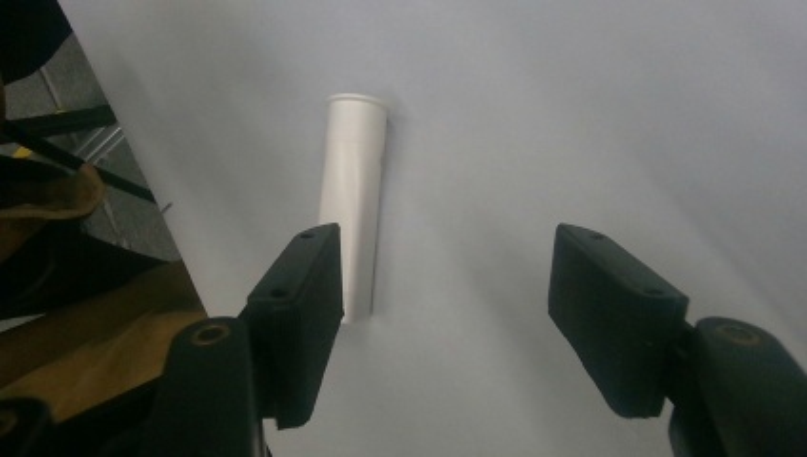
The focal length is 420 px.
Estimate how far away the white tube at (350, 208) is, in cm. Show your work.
Physical span ~ 2.3 cm
Edges: (320, 206), (377, 210)
Span in the image = sqrt((377 - 320)**2 + (210 - 206)**2) = 57 px
Depth = focal length * physical span / span in the image = 420 * 2.3 / 57 = 16.9 cm
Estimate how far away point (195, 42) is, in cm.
21.8
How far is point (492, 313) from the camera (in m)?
0.161
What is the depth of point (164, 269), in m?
0.350
